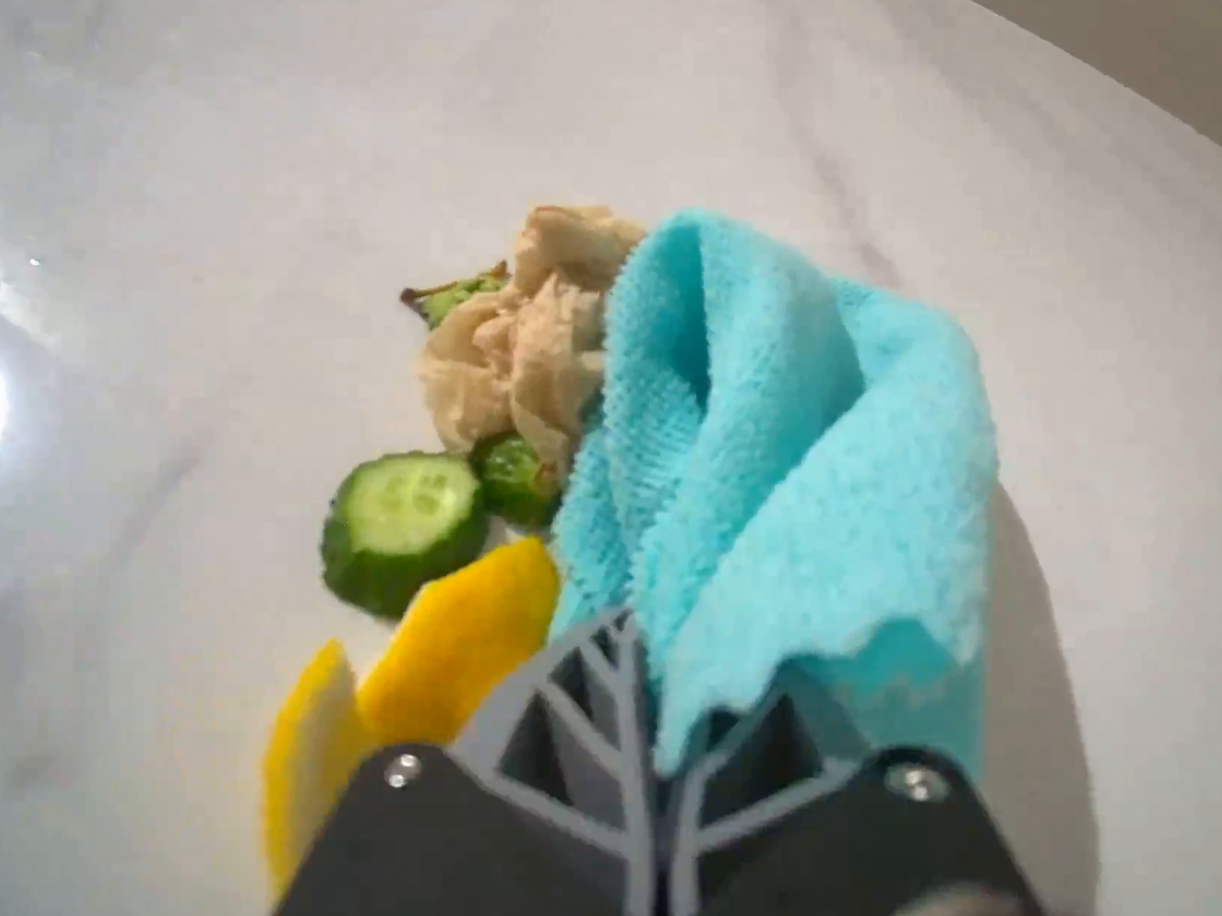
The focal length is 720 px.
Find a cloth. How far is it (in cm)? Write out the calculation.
Location: (769, 456)
Edges: (569, 486), (990, 511)
Apparent size = sqrt((990 - 569)^2 + (511 - 486)^2) = 422 px
Actual size ≈ 6.4 cm
Depth = focal length * actual size / apparent size = 720 * 6.4 / 422 = 10.9 cm
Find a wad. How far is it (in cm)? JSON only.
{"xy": [522, 343], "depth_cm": 12.8}
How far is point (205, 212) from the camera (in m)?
0.16
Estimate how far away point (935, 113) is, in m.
0.35
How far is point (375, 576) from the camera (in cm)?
10.9
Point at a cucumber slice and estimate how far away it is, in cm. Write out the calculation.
Location: (402, 519)
Edges: (325, 584), (474, 467)
Apparent size = sqrt((474 - 325)^2 + (584 - 467)^2) = 189 px
Actual size ≈ 3.1 cm
Depth = focal length * actual size / apparent size = 720 * 3.1 / 189 = 11.8 cm
